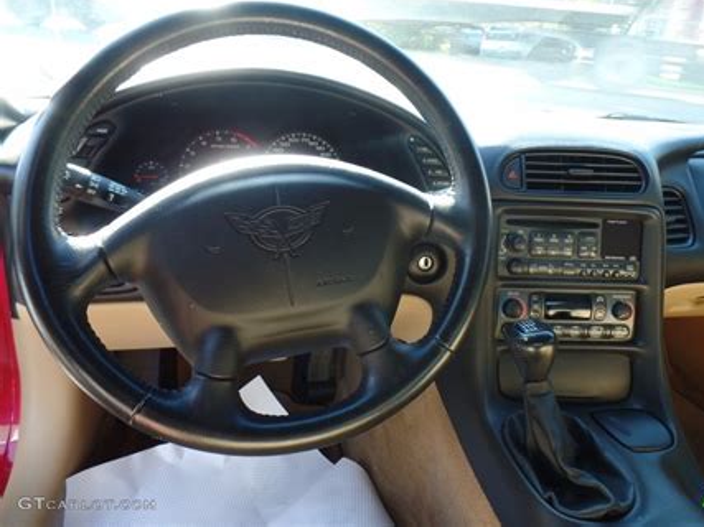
What's the as-the-crow-flies distance from the gear shift lever at x=559, y=437 to the instrument cluster at x=225, y=152? (in feet)
1.5 ft.
the black steering wheel at x=253, y=261 vs the gear shift lever at x=559, y=437, which is further away
The gear shift lever.
Any idea how far the black steering wheel at x=253, y=261 is from the radio head unit at x=569, y=249? (in feet)
1.5 ft.
What is the depth value of the radio head unit at x=569, y=249? (in feet)
4.8 ft.
What's the depth to the instrument cluster at x=225, y=152? (in feet)
4.7 ft.
the depth at the point at x=376, y=384? (in feet)
3.8 ft.
